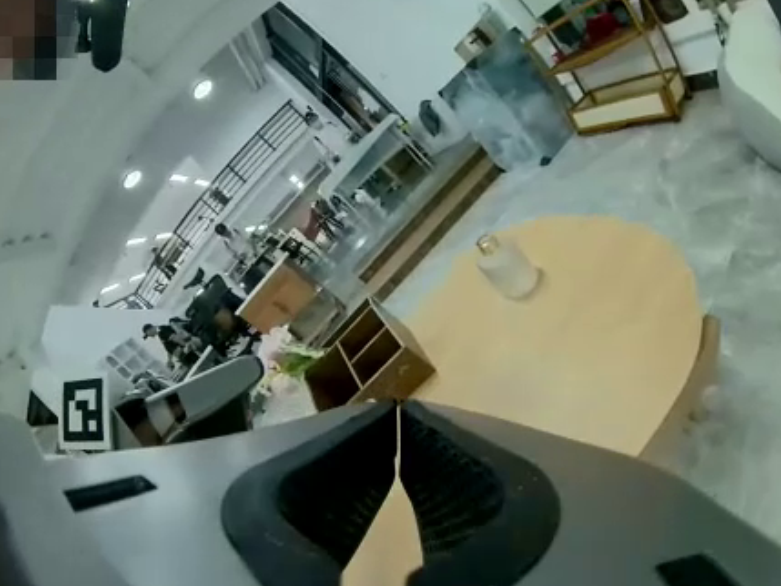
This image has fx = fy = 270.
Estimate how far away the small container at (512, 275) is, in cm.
40.0
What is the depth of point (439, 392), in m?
0.376
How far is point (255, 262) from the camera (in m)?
3.612
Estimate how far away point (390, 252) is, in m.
2.328
